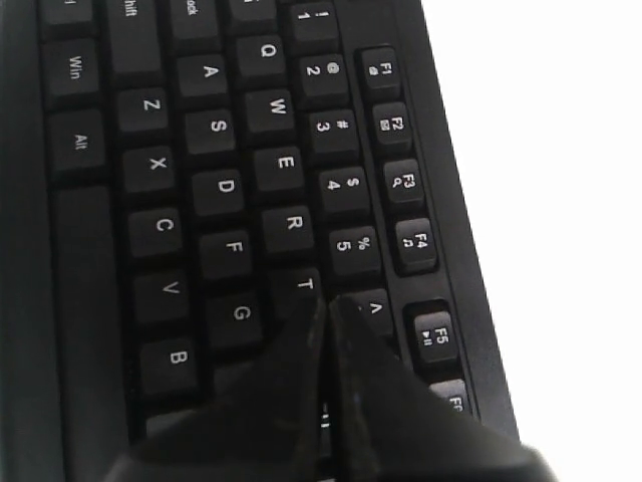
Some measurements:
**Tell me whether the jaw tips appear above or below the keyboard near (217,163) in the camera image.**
below

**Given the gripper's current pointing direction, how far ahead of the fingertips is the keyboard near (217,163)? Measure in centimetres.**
4.9

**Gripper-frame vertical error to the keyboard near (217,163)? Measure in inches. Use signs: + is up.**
1.5

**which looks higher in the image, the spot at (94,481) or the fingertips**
the fingertips

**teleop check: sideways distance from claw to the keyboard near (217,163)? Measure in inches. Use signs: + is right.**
-1.3

